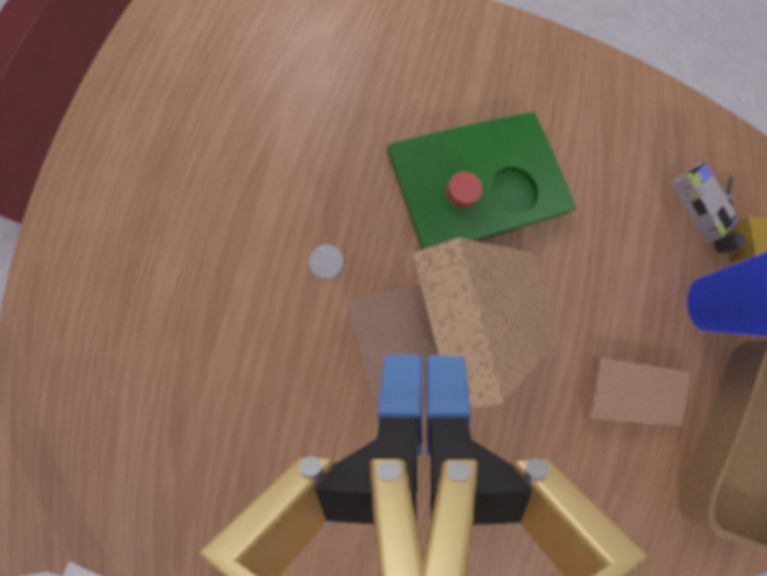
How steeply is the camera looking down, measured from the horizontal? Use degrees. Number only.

83

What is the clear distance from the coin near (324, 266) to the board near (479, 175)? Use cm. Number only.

5.7

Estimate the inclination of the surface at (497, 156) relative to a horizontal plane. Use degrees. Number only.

0

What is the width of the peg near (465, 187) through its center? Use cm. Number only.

2.4

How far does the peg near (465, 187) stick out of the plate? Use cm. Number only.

1.2

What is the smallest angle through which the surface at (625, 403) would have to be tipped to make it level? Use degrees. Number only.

0

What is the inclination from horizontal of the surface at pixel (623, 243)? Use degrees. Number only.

0

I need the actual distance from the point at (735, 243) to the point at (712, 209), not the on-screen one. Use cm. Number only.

4.1

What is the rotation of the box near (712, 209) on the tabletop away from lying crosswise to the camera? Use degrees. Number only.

56

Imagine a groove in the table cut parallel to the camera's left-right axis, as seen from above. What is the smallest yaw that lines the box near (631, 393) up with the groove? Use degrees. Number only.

12

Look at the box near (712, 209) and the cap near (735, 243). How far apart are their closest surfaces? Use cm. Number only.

0.6

